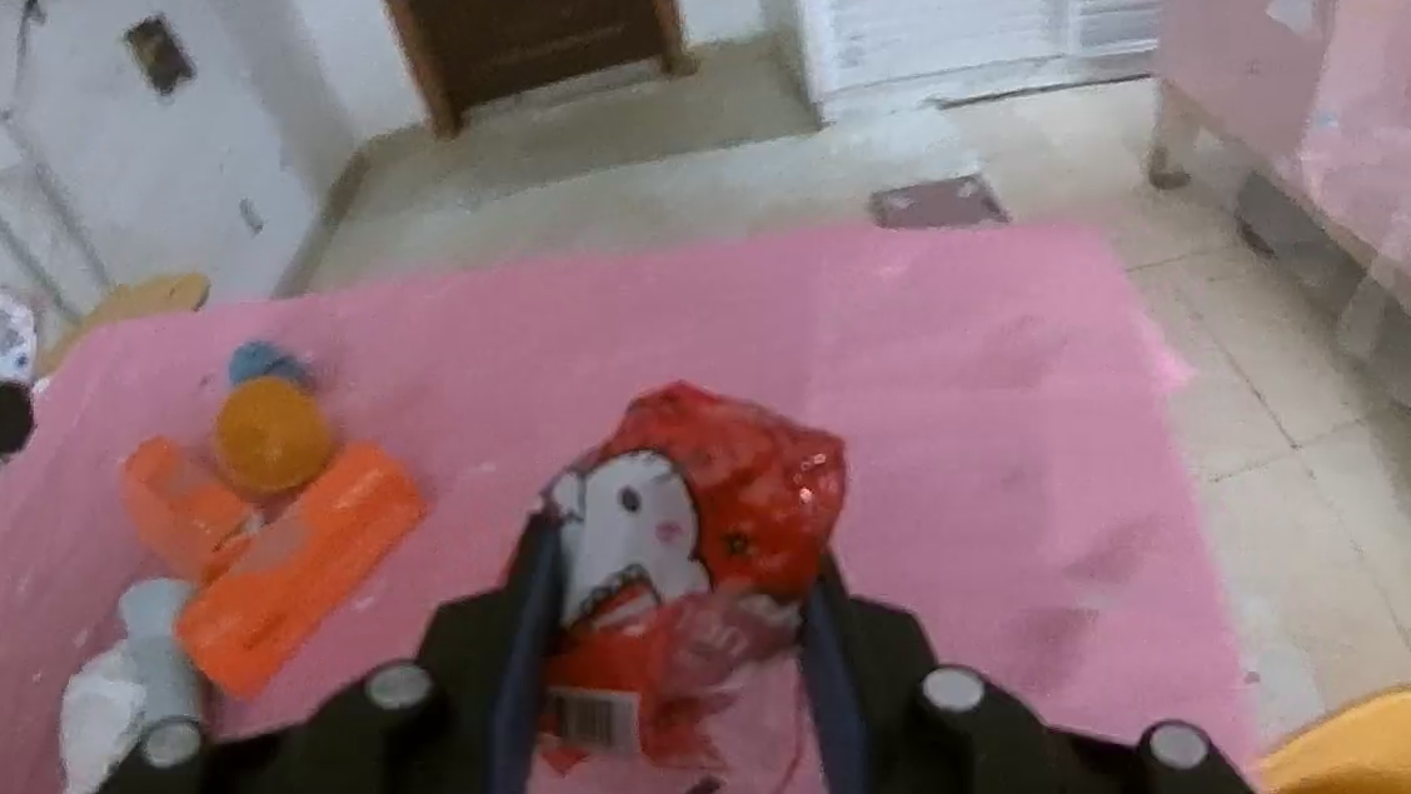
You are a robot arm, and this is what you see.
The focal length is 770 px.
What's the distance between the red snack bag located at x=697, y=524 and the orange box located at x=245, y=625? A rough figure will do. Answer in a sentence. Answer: The distance from the red snack bag located at x=697, y=524 to the orange box located at x=245, y=625 is 0.16 meters.
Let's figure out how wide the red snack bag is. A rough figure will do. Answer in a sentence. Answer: From the image, the width of the red snack bag is estimated at 0.04 meters.
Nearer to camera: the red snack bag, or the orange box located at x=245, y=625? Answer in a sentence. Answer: From the camera's viewpoint, the closer of the red snack bag and the orange box located at x=245, y=625 is the red snack bag.
